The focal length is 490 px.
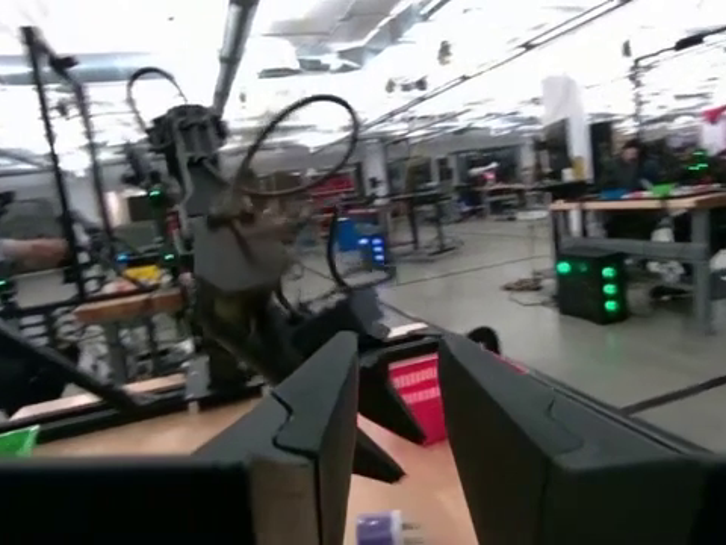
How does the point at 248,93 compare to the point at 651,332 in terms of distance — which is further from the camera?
the point at 248,93

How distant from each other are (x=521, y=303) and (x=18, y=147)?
182.07 inches

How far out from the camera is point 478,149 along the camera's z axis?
5483 millimetres

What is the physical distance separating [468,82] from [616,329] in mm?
3208

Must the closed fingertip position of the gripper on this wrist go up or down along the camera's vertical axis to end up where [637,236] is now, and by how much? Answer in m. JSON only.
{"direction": "up", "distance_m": 0.260}

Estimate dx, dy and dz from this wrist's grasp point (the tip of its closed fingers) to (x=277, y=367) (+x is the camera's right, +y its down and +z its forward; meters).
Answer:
(-0.078, 0.058, 0.284)

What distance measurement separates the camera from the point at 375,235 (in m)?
5.738

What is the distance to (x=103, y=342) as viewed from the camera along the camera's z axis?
1.890 meters

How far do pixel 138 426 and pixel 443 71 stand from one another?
5247mm

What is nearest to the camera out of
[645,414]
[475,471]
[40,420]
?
[475,471]

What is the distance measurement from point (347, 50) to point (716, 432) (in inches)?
185.92

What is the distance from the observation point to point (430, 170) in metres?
5.566

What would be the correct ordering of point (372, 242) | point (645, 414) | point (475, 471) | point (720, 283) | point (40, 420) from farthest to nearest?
1. point (372, 242)
2. point (720, 283)
3. point (645, 414)
4. point (40, 420)
5. point (475, 471)

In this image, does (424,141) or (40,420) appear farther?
(424,141)

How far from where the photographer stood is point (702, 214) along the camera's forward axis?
9.265 feet

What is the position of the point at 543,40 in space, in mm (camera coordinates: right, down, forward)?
(1855, -2385, 5015)

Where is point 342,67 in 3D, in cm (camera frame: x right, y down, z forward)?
(-22.2, -221.7, 528.1)

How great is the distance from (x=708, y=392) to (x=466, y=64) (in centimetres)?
406.4

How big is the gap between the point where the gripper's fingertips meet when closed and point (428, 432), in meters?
0.460

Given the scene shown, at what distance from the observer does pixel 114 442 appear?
64.2 cm

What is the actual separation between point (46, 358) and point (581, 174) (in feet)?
12.839

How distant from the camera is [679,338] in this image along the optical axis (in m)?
2.877

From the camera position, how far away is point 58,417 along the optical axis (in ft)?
2.313

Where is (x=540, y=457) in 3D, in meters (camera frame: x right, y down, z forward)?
(0.021, 0.022, 0.059)

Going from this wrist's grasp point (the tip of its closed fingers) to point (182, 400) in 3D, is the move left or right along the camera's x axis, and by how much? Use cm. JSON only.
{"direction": "left", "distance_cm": 27.5}

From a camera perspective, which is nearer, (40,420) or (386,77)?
(40,420)

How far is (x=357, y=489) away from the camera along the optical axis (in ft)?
1.551
